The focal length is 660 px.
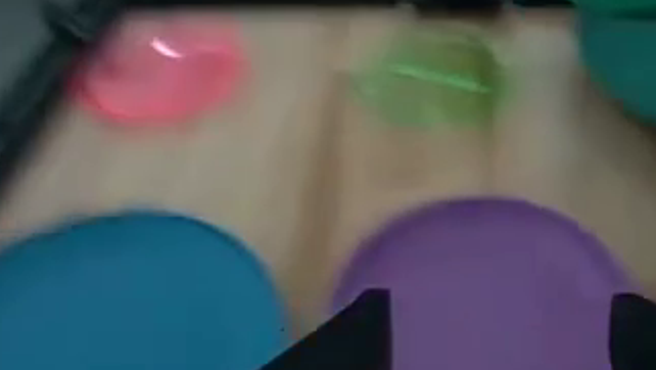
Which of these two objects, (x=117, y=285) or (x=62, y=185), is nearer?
(x=117, y=285)

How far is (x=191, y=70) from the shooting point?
0.682 m

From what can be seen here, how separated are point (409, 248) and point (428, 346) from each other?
76mm

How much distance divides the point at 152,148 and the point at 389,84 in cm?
21.5

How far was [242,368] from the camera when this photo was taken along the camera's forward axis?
42.0cm

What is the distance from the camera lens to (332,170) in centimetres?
55.0

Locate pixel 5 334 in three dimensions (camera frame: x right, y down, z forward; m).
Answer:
(-0.208, 0.099, 0.474)

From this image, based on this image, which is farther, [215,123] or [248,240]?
[215,123]

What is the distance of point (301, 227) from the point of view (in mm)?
509

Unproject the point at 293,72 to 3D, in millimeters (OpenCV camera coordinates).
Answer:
(-31, -107, 659)

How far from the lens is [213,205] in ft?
1.779

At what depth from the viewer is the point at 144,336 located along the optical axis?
1.490 ft

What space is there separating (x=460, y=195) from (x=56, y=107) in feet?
1.274

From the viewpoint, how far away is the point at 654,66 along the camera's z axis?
57.1 centimetres

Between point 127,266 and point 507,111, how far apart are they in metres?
0.330

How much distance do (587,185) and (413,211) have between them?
0.468 ft

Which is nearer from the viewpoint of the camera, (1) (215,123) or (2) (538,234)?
(2) (538,234)

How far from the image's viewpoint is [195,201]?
1.796ft

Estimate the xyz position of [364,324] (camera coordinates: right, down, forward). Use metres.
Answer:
(0.005, 0.019, 0.091)

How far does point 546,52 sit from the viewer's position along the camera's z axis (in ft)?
2.052

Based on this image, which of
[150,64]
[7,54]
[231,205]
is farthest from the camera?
[7,54]

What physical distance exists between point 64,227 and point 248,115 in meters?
0.179

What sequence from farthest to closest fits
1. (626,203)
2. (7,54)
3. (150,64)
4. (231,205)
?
(7,54) → (150,64) → (231,205) → (626,203)
